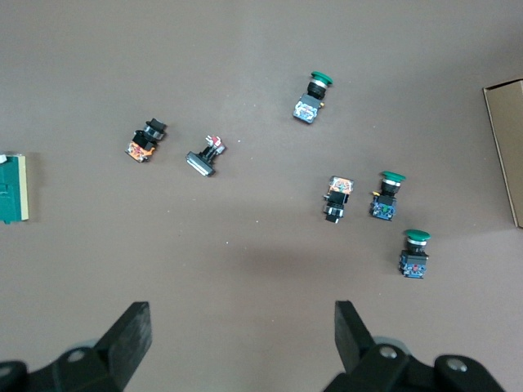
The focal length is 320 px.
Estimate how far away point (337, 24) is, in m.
0.52
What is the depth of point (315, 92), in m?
0.51
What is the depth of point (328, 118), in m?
0.54
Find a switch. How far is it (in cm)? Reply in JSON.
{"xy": [14, 188], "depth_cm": 56.2}
